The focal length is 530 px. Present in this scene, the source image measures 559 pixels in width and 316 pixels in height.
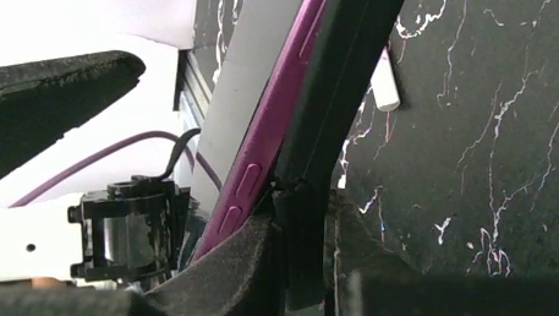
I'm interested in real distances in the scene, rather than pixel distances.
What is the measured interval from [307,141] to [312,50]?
19mm

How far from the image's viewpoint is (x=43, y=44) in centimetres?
66.0

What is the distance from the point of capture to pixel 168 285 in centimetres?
8.3

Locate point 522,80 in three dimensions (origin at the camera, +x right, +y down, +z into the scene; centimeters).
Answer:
(9.7, -3.1, 20.0)

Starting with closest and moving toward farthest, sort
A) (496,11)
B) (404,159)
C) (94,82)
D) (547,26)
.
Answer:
(94,82), (547,26), (496,11), (404,159)

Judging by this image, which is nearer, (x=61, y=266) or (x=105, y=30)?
(x=61, y=266)

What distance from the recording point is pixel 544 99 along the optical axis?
0.191 metres

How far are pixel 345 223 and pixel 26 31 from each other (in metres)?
0.638

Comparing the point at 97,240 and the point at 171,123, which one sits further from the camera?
the point at 171,123

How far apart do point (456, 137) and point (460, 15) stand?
56 mm

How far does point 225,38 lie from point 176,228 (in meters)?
0.206

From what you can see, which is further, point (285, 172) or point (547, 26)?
point (547, 26)

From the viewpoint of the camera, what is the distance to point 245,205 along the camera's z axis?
11.7 centimetres

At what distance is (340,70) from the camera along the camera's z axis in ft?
0.295

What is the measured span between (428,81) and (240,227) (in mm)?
166

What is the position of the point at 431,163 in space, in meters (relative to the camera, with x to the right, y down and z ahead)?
(0.076, 0.003, 0.258)

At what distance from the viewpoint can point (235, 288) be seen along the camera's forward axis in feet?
0.259

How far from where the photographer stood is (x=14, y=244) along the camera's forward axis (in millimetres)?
434

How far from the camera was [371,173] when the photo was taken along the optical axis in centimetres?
31.0

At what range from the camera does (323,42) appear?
8.6cm

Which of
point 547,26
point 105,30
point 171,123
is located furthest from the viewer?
point 171,123

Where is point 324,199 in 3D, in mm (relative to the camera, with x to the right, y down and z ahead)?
(10, 9, 113)

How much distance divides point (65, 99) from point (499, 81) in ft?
0.533
